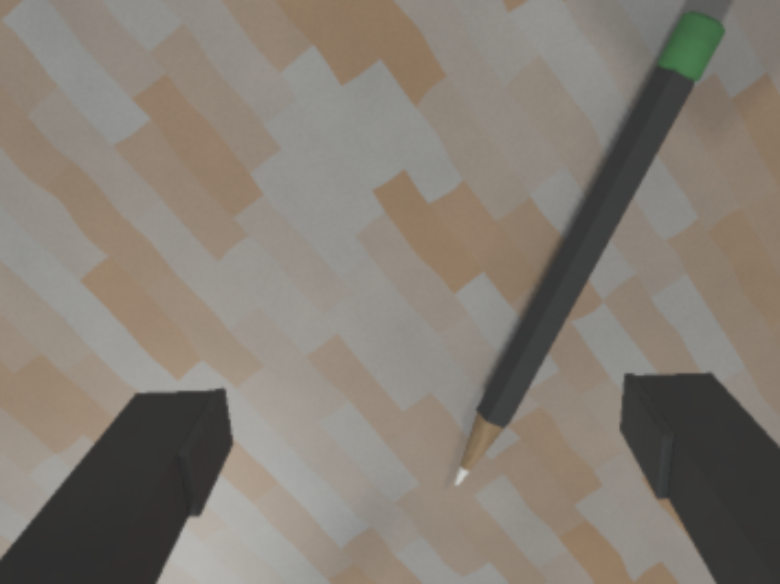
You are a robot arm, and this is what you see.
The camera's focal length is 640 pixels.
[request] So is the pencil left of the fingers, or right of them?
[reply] right
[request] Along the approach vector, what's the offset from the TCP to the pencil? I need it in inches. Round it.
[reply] 3 inches
